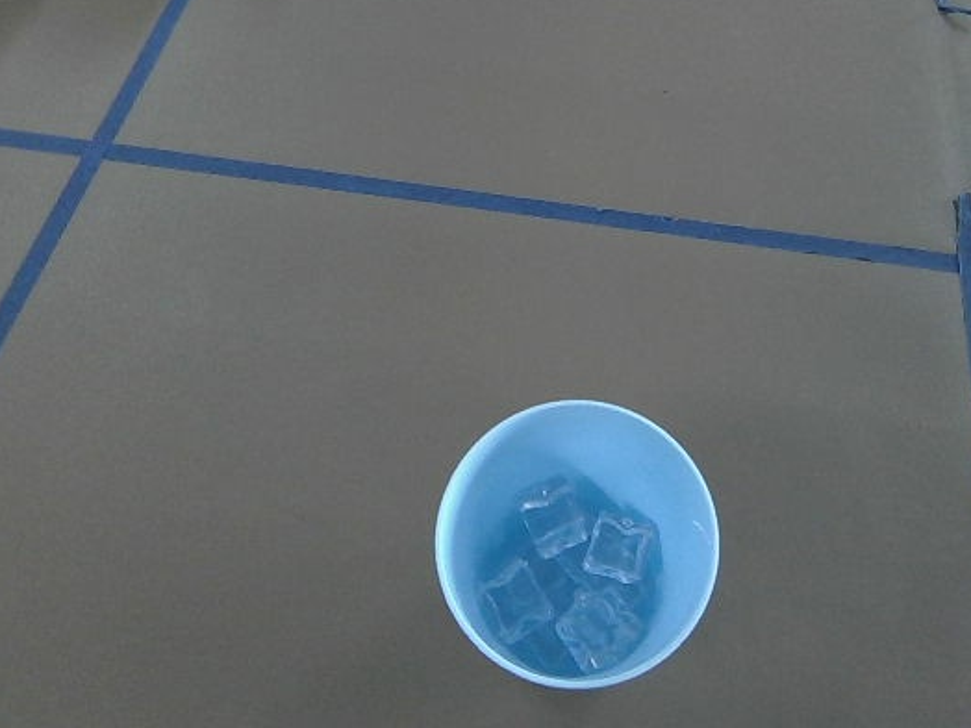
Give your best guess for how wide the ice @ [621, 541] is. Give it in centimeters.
1.9cm
